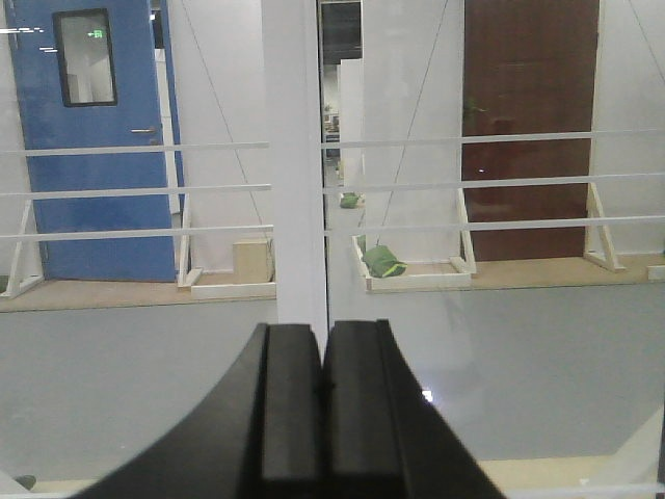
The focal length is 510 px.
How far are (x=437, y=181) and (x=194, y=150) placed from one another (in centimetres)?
39.6

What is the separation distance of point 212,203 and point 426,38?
416mm

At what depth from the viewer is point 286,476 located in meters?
0.071

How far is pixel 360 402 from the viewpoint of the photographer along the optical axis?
83 mm

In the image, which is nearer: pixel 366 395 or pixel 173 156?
pixel 366 395

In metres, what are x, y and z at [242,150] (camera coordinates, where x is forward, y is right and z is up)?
(0.828, -0.124, 0.125)

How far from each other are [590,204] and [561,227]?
0.053m

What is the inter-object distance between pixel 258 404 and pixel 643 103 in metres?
0.889

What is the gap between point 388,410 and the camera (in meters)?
0.082

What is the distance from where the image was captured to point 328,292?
30.45 inches

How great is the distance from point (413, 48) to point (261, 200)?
31.6cm

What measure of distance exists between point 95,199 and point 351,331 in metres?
0.829

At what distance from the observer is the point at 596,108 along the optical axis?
2.612 feet

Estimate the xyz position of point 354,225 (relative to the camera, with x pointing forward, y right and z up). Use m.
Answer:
(0.800, 0.055, 0.004)

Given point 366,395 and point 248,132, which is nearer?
point 366,395

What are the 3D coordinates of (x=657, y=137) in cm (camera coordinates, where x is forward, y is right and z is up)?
(79.0, 51.5, 13.7)

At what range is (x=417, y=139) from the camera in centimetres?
78.5

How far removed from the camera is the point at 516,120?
2.653 feet

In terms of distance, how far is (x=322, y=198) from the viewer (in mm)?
741

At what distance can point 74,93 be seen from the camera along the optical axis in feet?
2.649
